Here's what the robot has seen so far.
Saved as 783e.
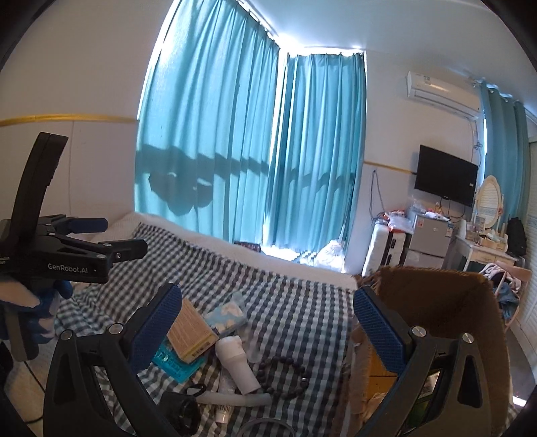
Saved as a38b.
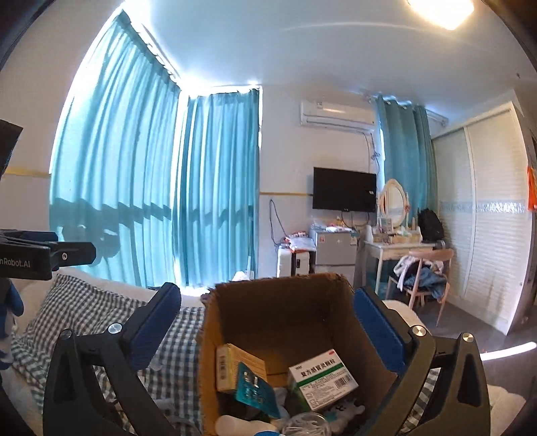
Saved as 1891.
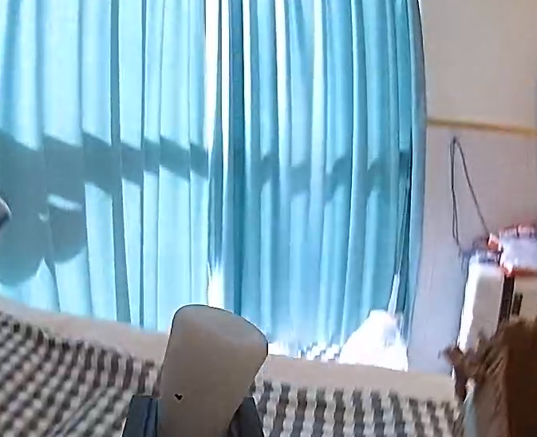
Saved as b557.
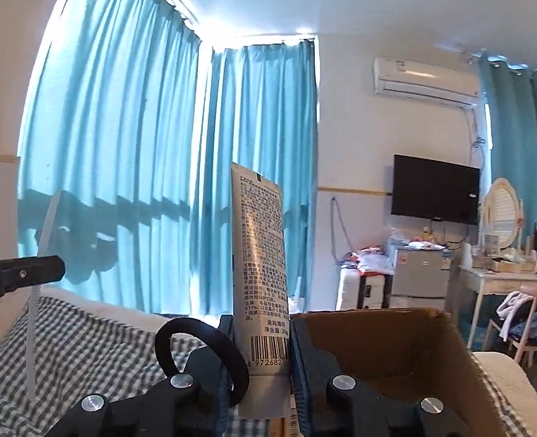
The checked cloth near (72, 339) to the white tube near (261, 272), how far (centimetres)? The distance separating the checked cloth near (72, 339) and the white tube near (261, 272) is roughly 60 cm.
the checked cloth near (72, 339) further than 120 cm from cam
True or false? False
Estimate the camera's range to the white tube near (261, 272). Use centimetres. The photo places the white tube near (261, 272) at a depth of 11 cm.
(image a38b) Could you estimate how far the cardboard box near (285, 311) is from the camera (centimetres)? By my estimate, the cardboard box near (285, 311) is 37 cm from the camera.
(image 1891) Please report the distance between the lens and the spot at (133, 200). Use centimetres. The spot at (133, 200) is at a depth of 165 cm.
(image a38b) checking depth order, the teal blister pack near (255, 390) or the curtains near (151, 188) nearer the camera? Comparing the teal blister pack near (255, 390) with the curtains near (151, 188), the nearer to the camera is the teal blister pack.
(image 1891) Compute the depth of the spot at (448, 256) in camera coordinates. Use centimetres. Seen from the camera, the spot at (448, 256) lies at a depth of 205 cm.
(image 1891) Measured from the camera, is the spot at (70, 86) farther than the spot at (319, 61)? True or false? False
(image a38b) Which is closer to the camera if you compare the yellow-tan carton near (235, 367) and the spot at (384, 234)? Out of the yellow-tan carton near (235, 367) and the spot at (384, 234), closest to the camera is the yellow-tan carton near (235, 367).
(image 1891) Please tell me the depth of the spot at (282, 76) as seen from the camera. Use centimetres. The photo places the spot at (282, 76) at a depth of 228 cm.
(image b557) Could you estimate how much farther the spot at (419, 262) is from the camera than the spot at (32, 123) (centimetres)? The camera's distance to the spot at (419, 262) is greater than its distance to the spot at (32, 123) by 88 cm.
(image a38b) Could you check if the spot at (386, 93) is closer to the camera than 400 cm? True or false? True
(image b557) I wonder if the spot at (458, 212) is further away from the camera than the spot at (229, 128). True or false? False
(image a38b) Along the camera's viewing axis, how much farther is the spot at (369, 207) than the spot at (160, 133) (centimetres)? The difference in camera distance, the spot at (369, 207) minus the spot at (160, 133), is 35 cm.
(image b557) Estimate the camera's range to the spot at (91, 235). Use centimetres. Relative to the camera, the spot at (91, 235) sits at a depth of 115 cm.
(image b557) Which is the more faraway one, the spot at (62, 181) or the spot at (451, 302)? When the spot at (62, 181) and the spot at (451, 302) are compared by camera distance, the farther is the spot at (451, 302).
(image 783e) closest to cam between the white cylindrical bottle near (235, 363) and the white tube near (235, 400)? Of the white cylindrical bottle near (235, 363) and the white tube near (235, 400), the camera is closer to the white tube.
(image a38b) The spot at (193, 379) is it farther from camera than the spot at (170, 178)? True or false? False
